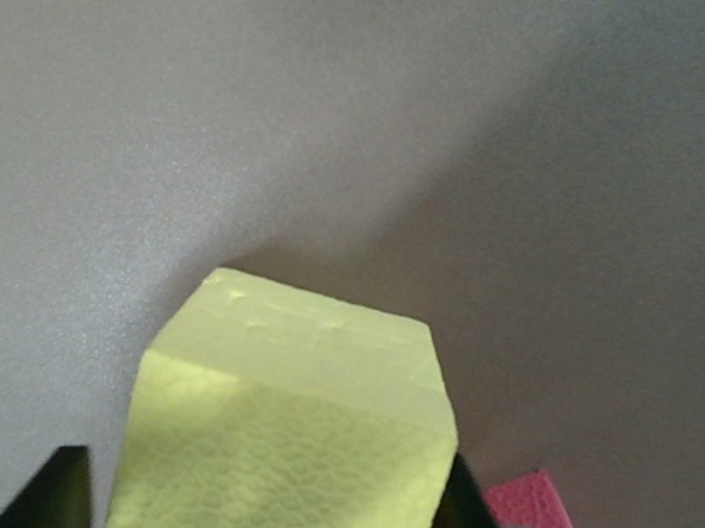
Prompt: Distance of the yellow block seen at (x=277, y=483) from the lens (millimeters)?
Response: 122mm

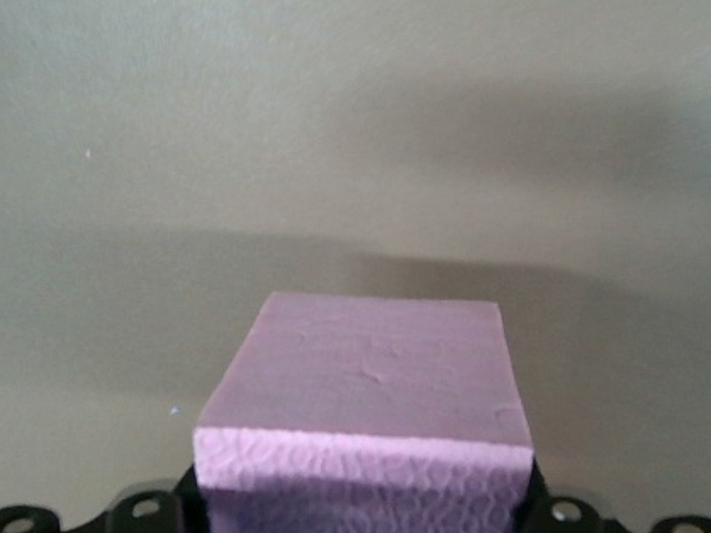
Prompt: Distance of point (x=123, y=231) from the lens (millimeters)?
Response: 250mm

